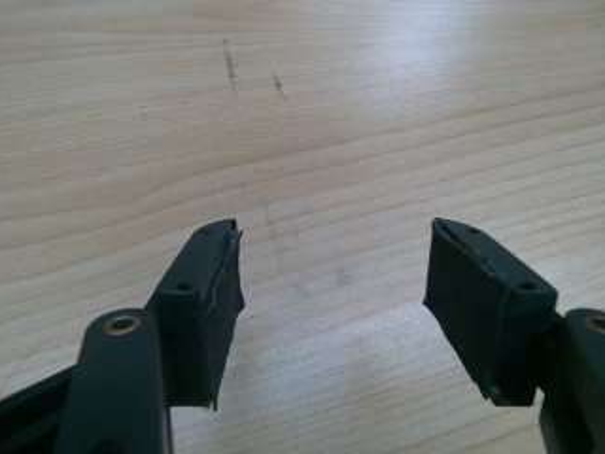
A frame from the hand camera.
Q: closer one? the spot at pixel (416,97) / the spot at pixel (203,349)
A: the spot at pixel (203,349)
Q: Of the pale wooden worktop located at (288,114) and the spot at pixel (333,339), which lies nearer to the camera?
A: the spot at pixel (333,339)
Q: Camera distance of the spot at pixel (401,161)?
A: 178 mm
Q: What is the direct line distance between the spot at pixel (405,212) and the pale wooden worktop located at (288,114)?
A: 70 mm
